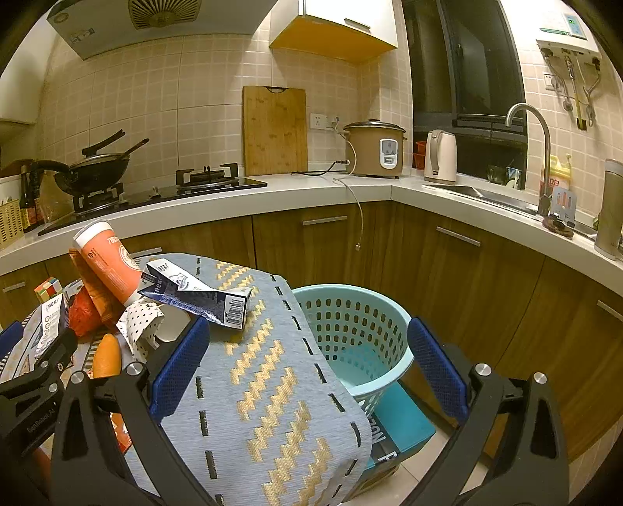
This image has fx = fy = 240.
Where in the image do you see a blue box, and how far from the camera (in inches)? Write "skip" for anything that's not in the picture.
(405, 420), 15.8 in
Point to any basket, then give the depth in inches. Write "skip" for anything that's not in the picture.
(350, 327), 19.2 in
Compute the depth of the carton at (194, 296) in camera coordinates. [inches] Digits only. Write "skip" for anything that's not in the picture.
9.2
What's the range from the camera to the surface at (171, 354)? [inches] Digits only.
3.0
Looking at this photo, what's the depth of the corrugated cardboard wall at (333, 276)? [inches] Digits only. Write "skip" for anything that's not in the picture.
skip
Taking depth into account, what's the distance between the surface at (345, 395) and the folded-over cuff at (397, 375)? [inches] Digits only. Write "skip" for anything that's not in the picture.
skip
